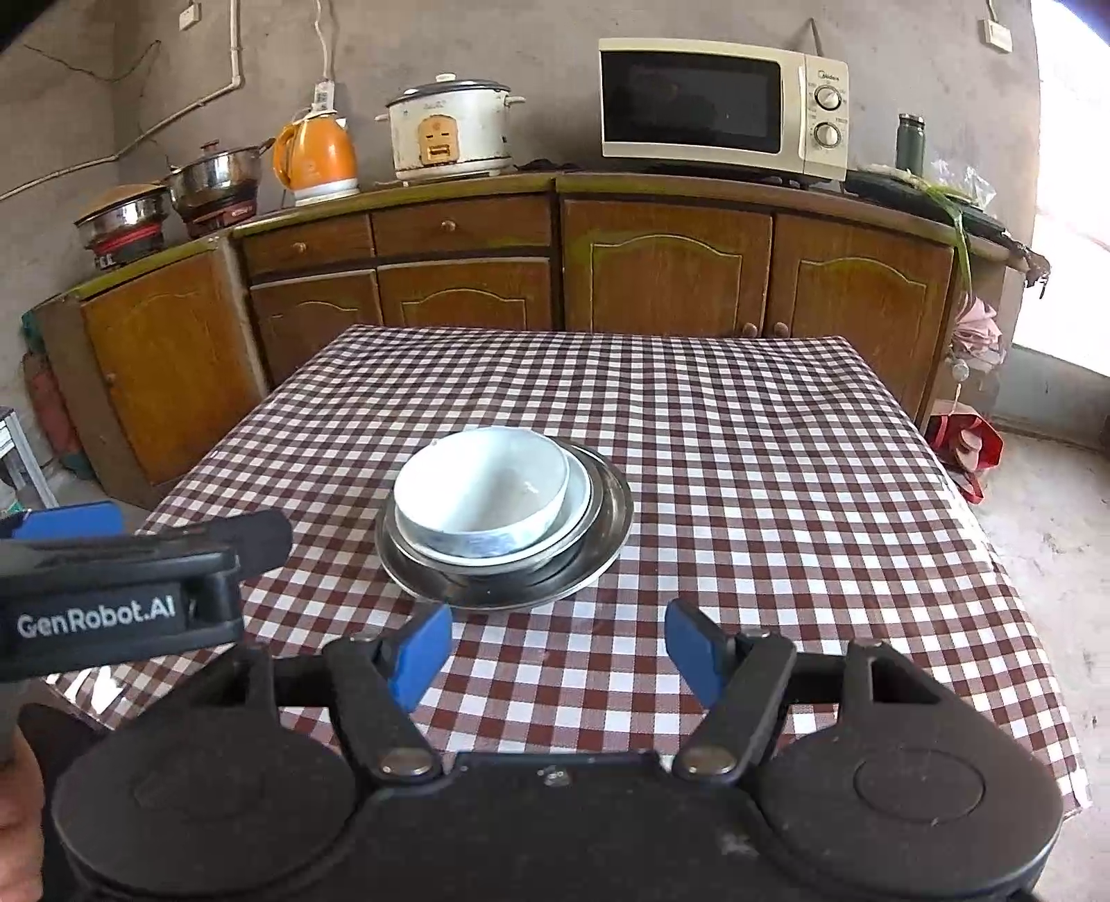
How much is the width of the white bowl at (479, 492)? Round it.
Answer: 12cm
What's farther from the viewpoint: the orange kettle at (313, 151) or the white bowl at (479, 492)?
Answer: the orange kettle
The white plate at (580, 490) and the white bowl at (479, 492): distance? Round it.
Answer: 8cm
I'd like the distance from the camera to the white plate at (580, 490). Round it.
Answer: 39cm
